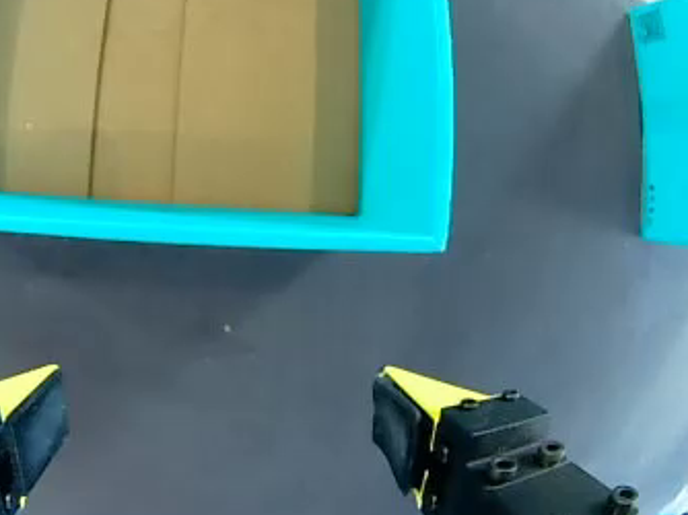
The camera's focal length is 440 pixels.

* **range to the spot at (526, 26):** 38.8 centimeters
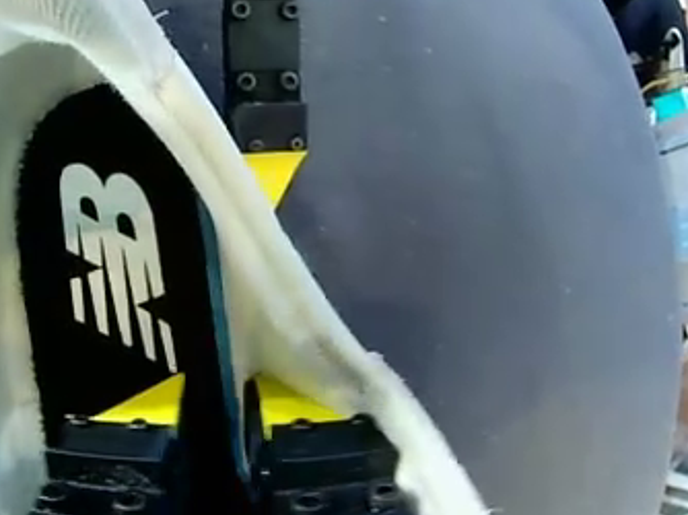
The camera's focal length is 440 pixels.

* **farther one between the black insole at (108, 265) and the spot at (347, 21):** the spot at (347, 21)
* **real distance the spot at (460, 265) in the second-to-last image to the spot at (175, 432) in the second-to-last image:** 29.6 centimeters
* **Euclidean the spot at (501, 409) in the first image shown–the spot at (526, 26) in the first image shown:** 43.7 centimeters
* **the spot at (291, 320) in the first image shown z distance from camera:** 35.9 centimeters
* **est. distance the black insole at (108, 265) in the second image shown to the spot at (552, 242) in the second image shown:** 20.7 centimeters
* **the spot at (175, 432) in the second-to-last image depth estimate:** 34.8 centimeters
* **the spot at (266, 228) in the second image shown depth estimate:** 7.9 centimeters
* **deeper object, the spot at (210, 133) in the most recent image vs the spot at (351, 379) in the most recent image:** the spot at (351, 379) in the most recent image
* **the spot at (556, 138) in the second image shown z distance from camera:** 22.4 centimeters
